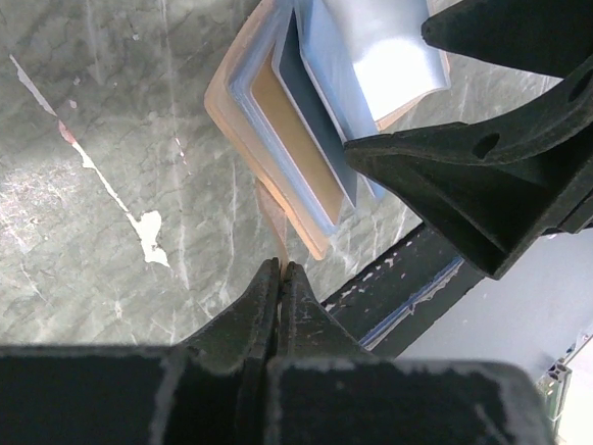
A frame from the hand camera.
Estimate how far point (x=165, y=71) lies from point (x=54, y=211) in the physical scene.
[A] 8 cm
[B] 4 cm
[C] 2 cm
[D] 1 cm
A
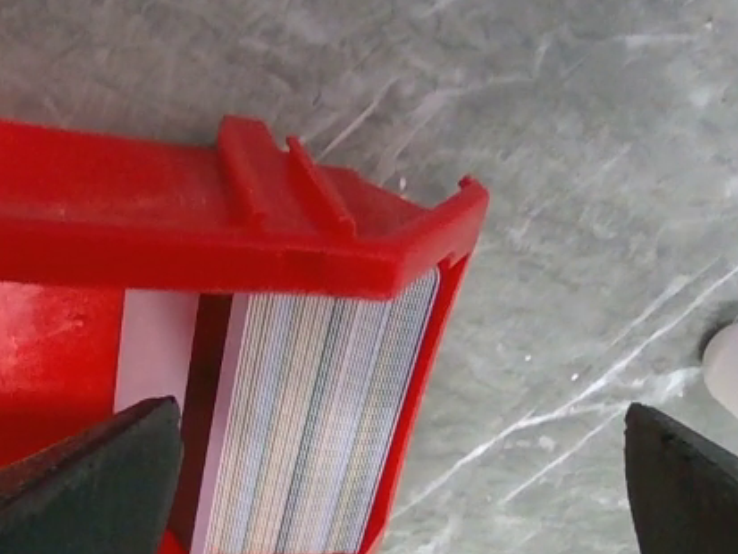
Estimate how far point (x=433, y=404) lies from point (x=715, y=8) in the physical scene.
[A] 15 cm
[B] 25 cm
A
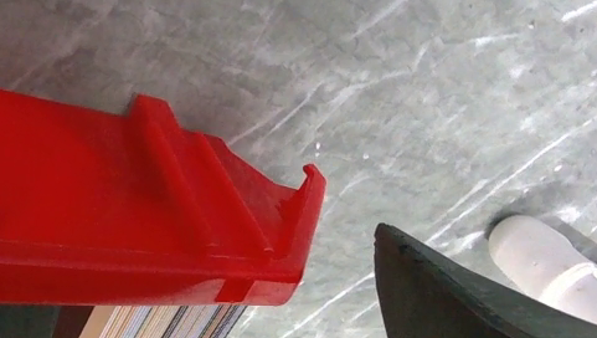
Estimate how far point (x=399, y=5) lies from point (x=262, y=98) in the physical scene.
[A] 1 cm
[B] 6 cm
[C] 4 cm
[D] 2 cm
B
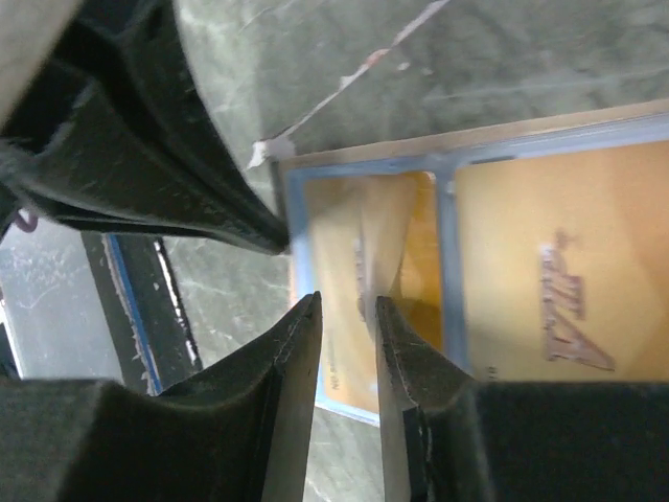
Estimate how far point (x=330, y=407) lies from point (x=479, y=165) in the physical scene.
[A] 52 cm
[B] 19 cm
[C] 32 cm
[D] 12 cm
D
